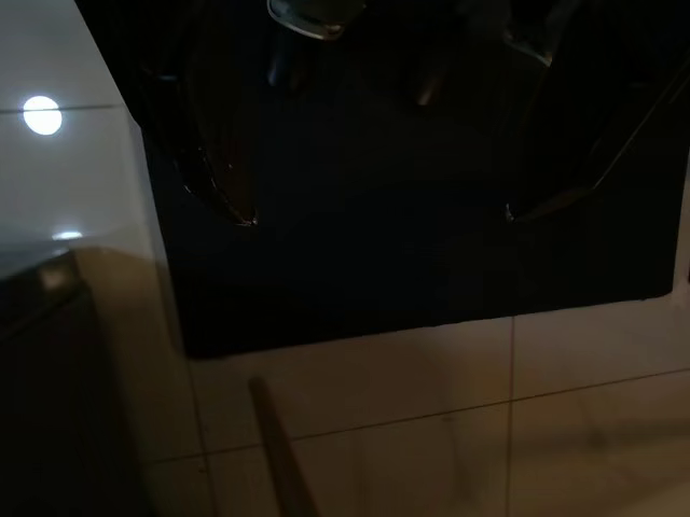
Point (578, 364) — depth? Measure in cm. Roughly 78.0 centimetres.
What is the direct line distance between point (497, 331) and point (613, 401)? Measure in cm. Roughly 29.1 centimetres.
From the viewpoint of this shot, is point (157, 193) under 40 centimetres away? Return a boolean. False
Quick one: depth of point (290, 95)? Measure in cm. Roughly 53.8 centimetres.
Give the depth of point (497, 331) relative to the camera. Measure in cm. Roughly 73.9 centimetres.
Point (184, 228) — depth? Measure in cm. Roughly 56.7 centimetres.
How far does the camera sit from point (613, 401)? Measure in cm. Roughly 80.7 centimetres.
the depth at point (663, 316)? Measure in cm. Roughly 79.1 centimetres.
